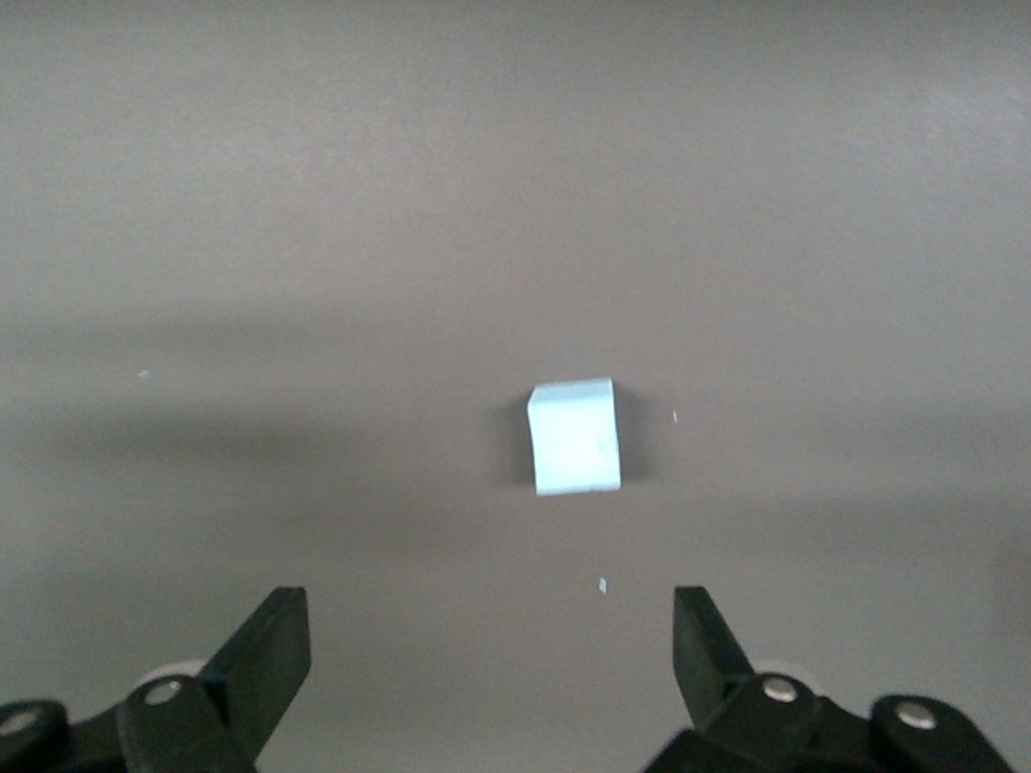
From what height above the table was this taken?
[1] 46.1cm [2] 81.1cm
1

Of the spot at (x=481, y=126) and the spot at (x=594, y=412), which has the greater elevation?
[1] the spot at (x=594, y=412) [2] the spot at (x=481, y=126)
1

